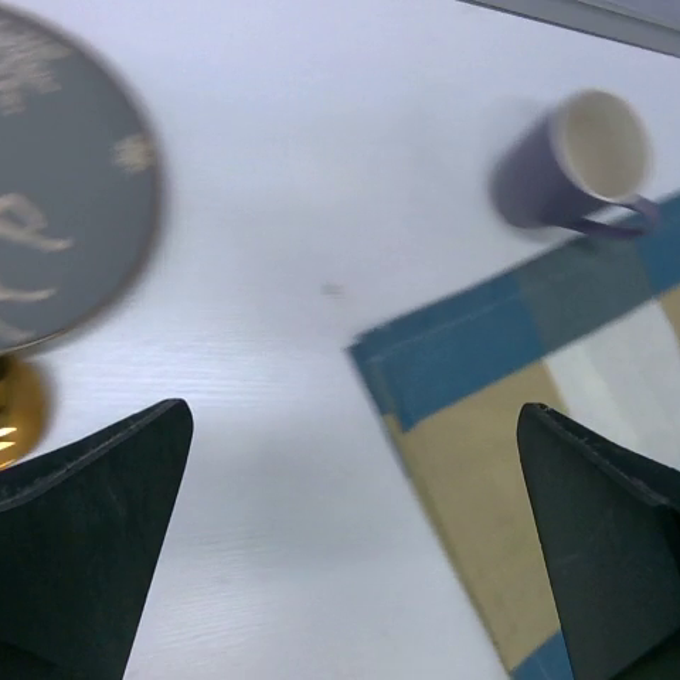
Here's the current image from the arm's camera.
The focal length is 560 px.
Taking the placemat seen at <673, 340> as reference, the grey reindeer plate seen at <44, 177> appears on the left side in the photo.
Vertical direction of the grey reindeer plate seen at <44, 177> from the gold spoon seen at <6, 410> in the frame: up
Horizontally in the image, the gold spoon seen at <6, 410> is, relative to the placemat seen at <673, 340>, to the left.
Pushing the grey reindeer plate seen at <44, 177> to the placemat seen at <673, 340> moves it, in depth from the camera, farther
Vertical direction in the photo, the placemat seen at <673, 340> to the grey reindeer plate seen at <44, 177>: up.
the placemat seen at <673, 340> is the destination; in depth from the camera, the gold spoon seen at <6, 410> goes farther
